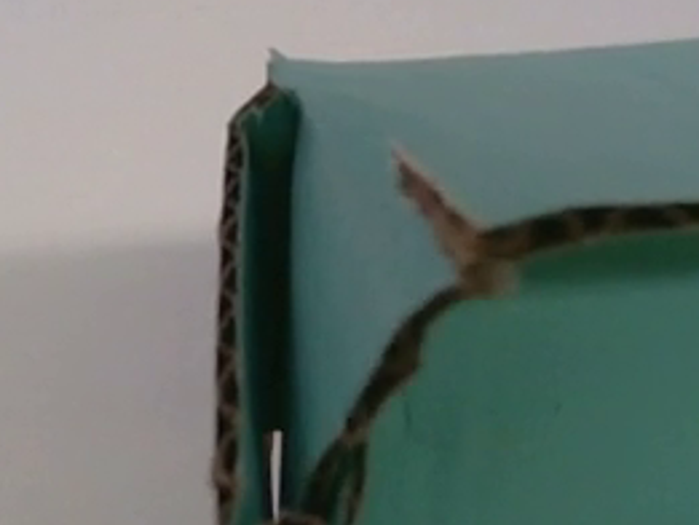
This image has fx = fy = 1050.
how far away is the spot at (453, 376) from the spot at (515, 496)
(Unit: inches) roughly 0.8 in
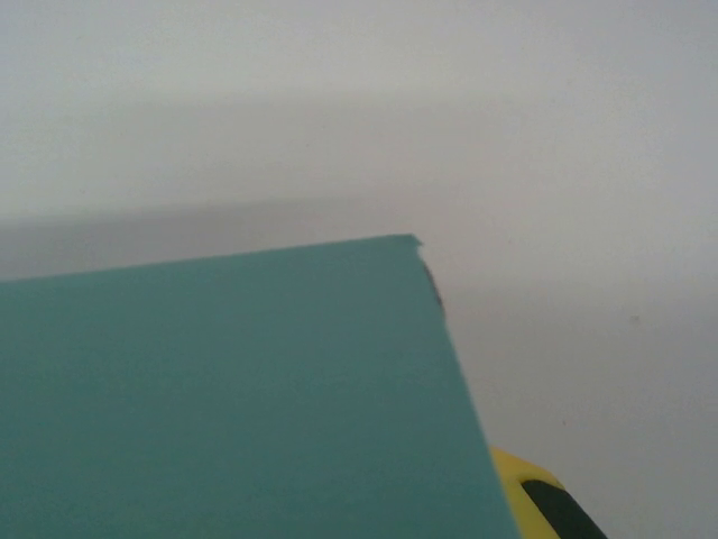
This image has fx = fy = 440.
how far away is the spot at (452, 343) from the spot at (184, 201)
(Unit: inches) roughly 4.2 in
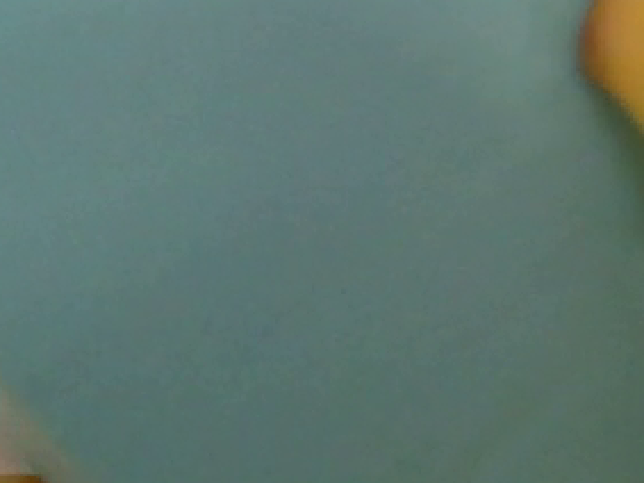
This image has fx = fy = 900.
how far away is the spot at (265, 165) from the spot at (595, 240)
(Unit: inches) roughly 1.4 in
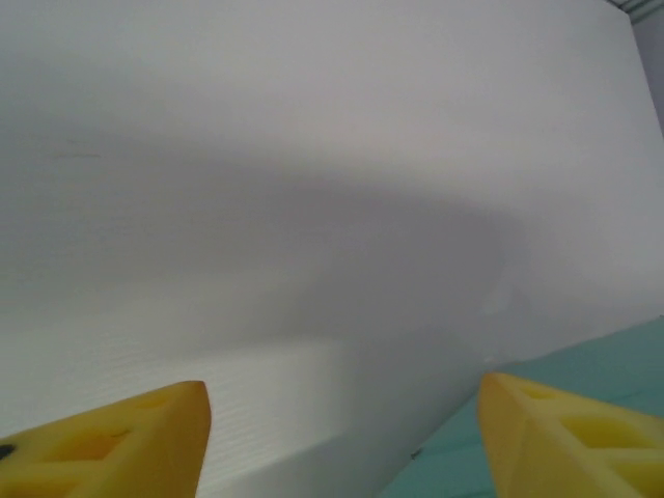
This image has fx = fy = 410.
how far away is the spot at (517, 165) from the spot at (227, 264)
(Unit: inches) roughly 12.0 in
